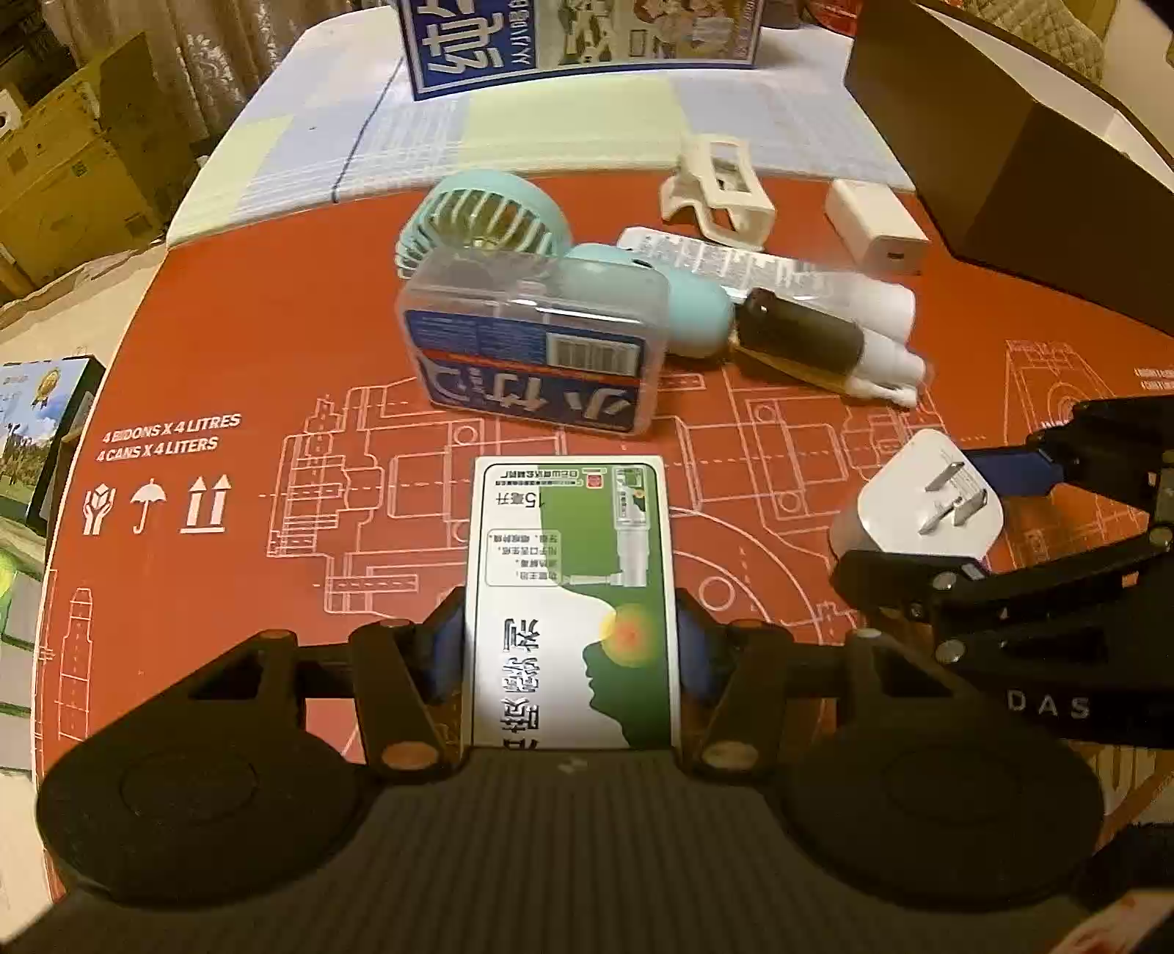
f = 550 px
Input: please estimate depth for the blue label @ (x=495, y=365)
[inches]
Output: The depth is 6.8 in.
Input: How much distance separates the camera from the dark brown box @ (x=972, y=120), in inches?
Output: I'd estimate 7.9 in.
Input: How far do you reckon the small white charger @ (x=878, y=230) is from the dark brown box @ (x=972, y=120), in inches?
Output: The distance is about 4.4 in.
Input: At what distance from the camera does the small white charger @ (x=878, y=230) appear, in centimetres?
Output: About 22.4 cm from the camera.
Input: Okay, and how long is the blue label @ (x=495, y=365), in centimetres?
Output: Roughly 7.4 cm at its longest.
